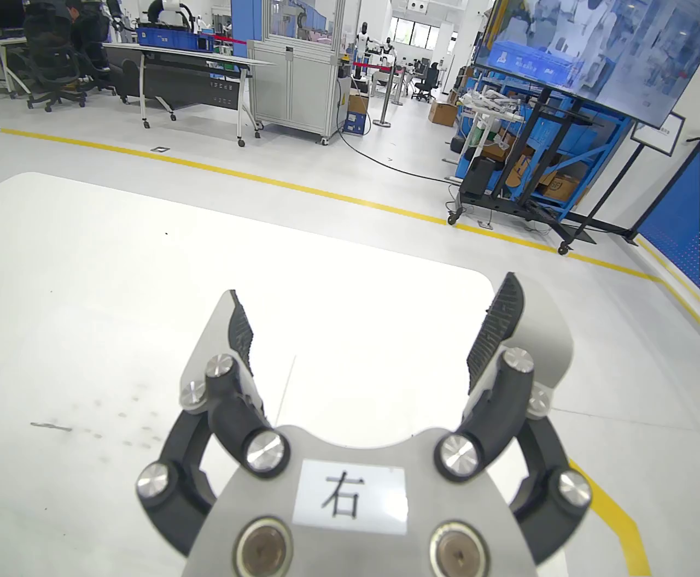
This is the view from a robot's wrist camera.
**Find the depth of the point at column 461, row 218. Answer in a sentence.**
The camera is separated from the point at column 461, row 218 by 7.5 ft.

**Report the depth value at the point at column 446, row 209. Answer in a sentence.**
In camera coordinates, the point at column 446, row 209 has a depth of 7.8 ft.

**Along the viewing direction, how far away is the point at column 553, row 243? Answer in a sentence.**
Relative to the camera, the point at column 553, row 243 sits at a depth of 7.2 ft.

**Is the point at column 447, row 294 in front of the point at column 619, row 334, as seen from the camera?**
Yep

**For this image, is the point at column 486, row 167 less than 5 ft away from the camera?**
Nope

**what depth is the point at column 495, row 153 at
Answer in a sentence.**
The point at column 495, row 153 lies at roughly 8.4 ft from the camera.

